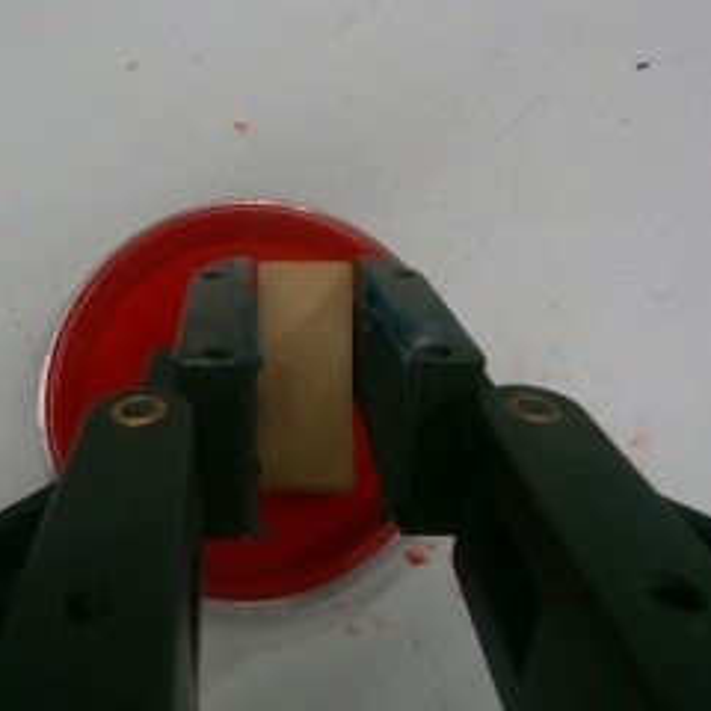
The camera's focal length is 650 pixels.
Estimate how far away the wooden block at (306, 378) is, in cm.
10.4
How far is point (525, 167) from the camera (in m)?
0.147
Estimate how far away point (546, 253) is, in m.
0.142
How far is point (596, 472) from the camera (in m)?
0.067
